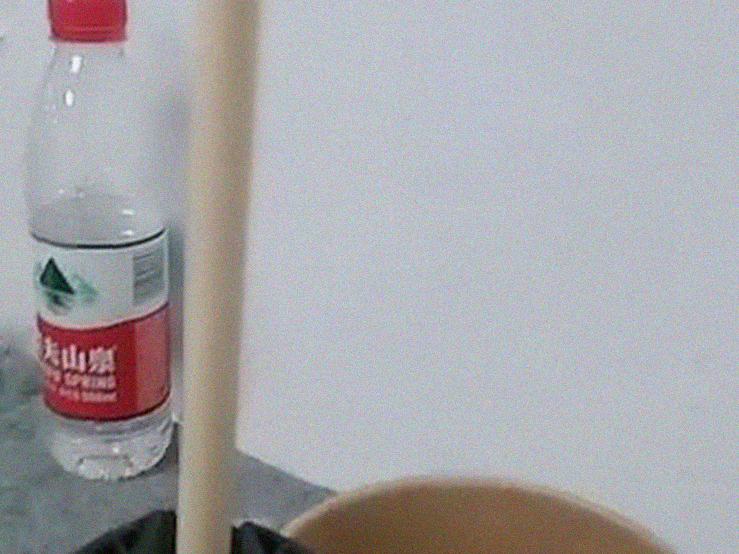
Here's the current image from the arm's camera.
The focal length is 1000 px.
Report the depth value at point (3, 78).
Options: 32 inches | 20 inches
20 inches
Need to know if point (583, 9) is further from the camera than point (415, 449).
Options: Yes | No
No
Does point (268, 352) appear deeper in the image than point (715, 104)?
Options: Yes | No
Yes
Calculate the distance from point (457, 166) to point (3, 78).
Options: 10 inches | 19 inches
10 inches
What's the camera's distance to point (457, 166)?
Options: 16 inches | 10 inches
16 inches
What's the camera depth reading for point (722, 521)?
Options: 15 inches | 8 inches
15 inches
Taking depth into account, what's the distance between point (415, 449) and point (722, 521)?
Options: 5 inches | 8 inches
5 inches
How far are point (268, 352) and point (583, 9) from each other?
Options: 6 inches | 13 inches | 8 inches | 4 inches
8 inches
